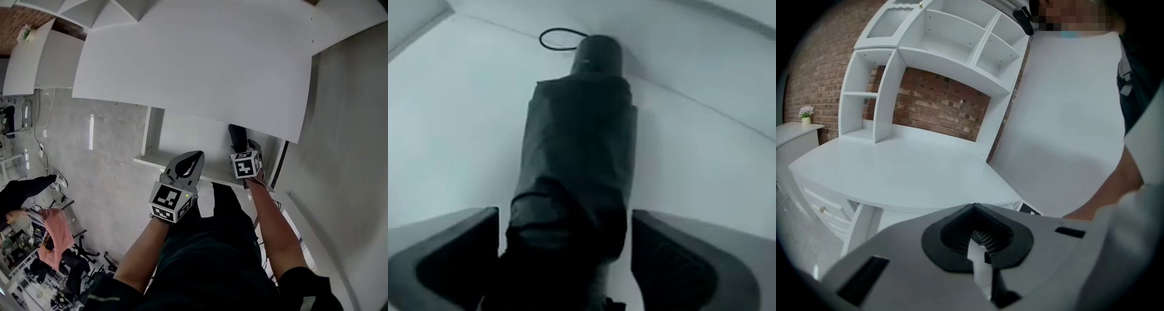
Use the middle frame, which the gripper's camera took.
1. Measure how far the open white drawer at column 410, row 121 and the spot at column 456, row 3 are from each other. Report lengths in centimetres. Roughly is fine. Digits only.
21
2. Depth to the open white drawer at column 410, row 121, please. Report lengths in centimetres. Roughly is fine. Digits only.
18
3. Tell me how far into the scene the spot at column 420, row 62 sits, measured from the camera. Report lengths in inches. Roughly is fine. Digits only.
8
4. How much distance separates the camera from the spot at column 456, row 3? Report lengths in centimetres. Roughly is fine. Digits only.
24
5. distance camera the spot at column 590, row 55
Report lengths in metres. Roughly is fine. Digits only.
0.13
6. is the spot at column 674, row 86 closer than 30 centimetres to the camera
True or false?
True
